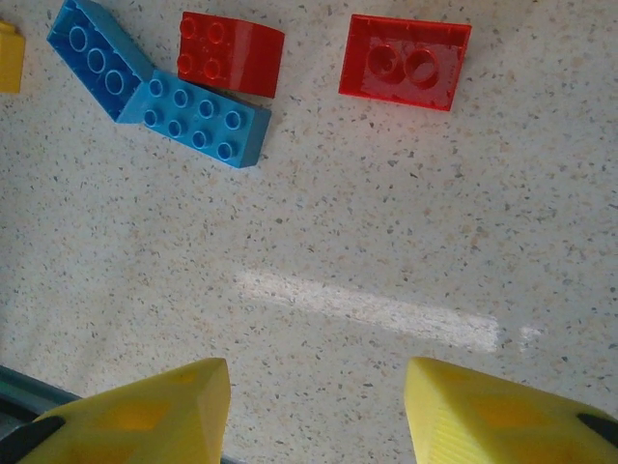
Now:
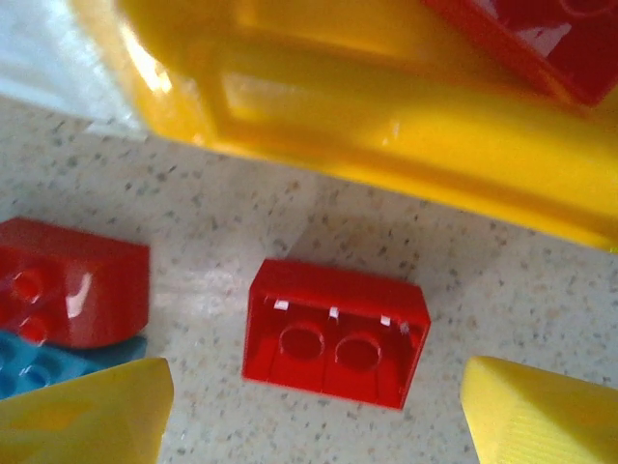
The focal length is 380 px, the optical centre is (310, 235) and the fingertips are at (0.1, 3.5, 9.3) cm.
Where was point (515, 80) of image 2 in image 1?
out of view
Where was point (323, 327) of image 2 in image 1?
[398, 43]
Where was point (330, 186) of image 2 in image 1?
out of view
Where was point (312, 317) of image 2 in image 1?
[391, 35]
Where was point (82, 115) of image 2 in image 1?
out of view
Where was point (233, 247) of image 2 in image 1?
[340, 28]
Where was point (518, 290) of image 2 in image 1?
[547, 42]
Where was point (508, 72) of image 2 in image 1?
out of view
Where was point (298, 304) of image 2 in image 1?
[383, 22]
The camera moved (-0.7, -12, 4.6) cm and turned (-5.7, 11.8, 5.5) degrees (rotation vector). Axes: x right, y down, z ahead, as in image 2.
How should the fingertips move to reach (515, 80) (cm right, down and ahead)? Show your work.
In image 1: out of view, so can't triangulate
Depth by eye ≈ 8.5 cm
Right of the camera = (x - centre x) × depth / focal length = (515 - 310) × 8.5 / 380 = 4.6 cm
Down from the camera = (y - centre y) × depth / focal length = (80 - 235) × 8.5 / 380 = -3.5 cm
From the fingertips = (right, down, depth) - fingertips = (4.6, -3.5, 8.5) - (0.1, 3.5, 9.3) = (4.5, -7.0, -0.8) cm
Between the fingers? no
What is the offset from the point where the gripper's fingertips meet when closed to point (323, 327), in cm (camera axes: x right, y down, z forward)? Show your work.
In image 1: (398, 43)
Lens distortion: small
With the camera's turn undone = (398, 43) rotated by (5.7, -11.8, -5.5) degrees = (300, -6)
Shift in y = -6 - 327 = -333 px
Pixels from centre = -6 - 235 = -241 px
Depth = (focal length × move down - pixels from centre × move ahead) / shift = (380 × (-12) - (-241) × 4.6) / (-333) = (-4560 - (-1108.6)) / (-333) = -3451.4 / (-333) = 10.4 cm
Right of the camera = (x - centre x) × depth / focal length = (323 - 310) × 10.4 / 380 = 0.4 cm
Down from the camera = (y - centre y) × depth / focal length = (327 - 235) × 10.4 / 380 = 2.5 cm
From the fingertips = (right, down, depth) - fingertips = (0.4, 2.5, 10.4) - (0.1, 3.5, 9.3) = (0.3, -1.0, 1.1) cm
Between the fingers? maybe
